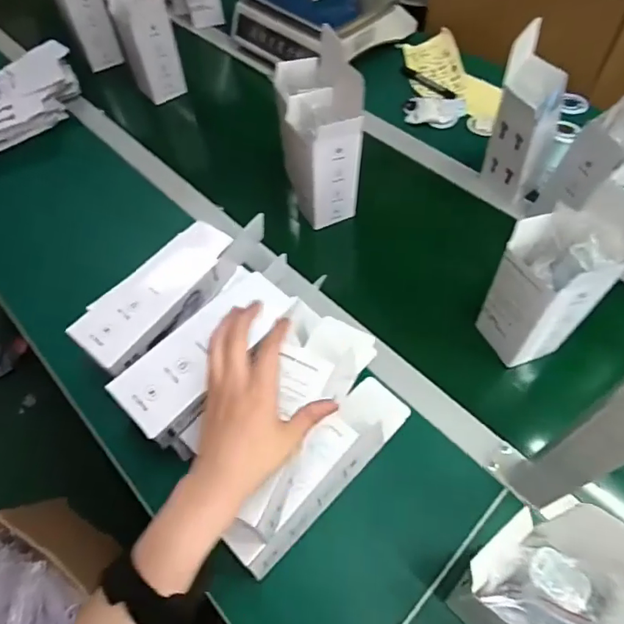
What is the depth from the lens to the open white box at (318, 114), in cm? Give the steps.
Edges: (324, 24), (350, 218)
Real size parallel to the image plane: about 28.9 cm
Apparent size = sqrt((350 - 324)^2 + (218 - 24)^2) = 196 px
Focal length: about 490 px
Distance = focal length * real size / apparent size = 490 * 28.9 / 196 = 72.2 cm
